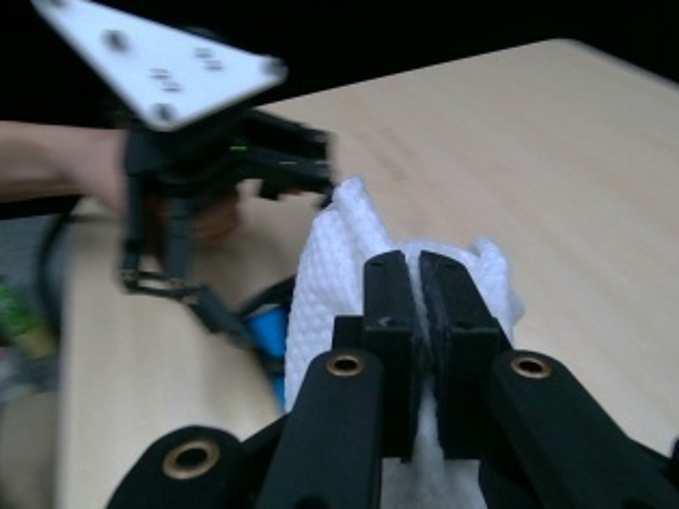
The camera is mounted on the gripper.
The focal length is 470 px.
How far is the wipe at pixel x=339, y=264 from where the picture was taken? 10.5 centimeters
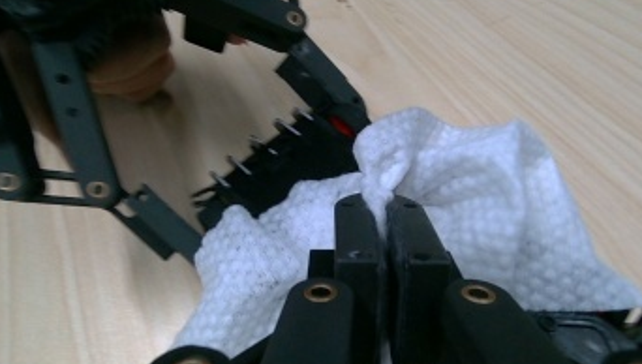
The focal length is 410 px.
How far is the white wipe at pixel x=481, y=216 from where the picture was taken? 9.3 centimeters
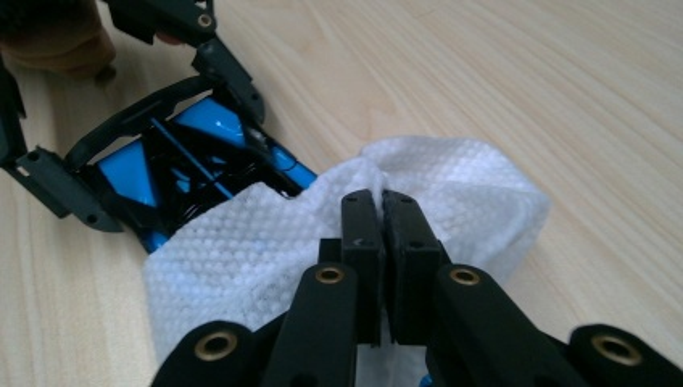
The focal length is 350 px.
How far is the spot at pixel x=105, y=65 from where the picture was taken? 19.8 centimeters
